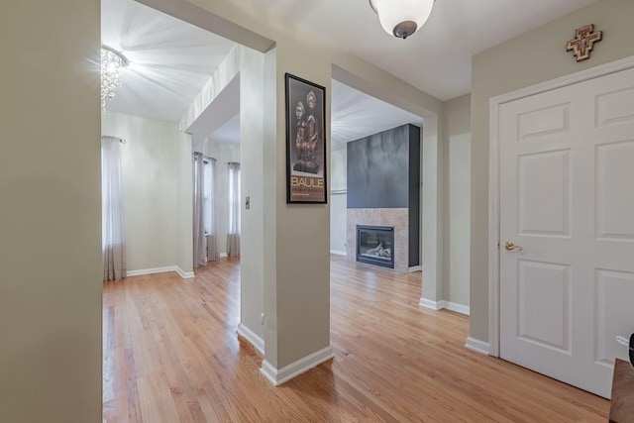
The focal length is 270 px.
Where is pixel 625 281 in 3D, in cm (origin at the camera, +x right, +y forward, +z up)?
(189, 164, -43)

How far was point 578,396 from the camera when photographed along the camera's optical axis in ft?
5.63

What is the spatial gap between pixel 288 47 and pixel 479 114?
5.52ft

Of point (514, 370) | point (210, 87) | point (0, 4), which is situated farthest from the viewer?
point (210, 87)

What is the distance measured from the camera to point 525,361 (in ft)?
6.67

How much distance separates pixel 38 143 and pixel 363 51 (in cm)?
222

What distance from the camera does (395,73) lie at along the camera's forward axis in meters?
2.68

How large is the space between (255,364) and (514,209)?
2.36 metres

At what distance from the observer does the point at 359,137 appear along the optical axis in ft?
20.0

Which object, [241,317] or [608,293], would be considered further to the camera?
[241,317]

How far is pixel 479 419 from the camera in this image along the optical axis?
59.7 inches

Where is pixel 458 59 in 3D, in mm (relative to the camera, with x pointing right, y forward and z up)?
(1279, 2430, 1373)

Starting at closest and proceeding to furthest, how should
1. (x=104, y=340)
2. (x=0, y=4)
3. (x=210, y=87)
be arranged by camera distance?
(x=0, y=4), (x=104, y=340), (x=210, y=87)

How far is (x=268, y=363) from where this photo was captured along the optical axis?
193cm

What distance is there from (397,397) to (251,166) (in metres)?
2.03

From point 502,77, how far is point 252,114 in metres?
2.09

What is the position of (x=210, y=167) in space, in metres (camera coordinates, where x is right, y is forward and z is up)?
(-2.54, 6.40, 1.04)

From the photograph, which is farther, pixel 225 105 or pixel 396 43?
pixel 225 105

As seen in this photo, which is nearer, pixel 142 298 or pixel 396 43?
pixel 396 43

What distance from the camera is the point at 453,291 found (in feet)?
10.7

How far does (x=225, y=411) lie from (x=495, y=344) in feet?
6.87

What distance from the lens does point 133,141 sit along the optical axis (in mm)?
4758

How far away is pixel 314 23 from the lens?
6.27 feet
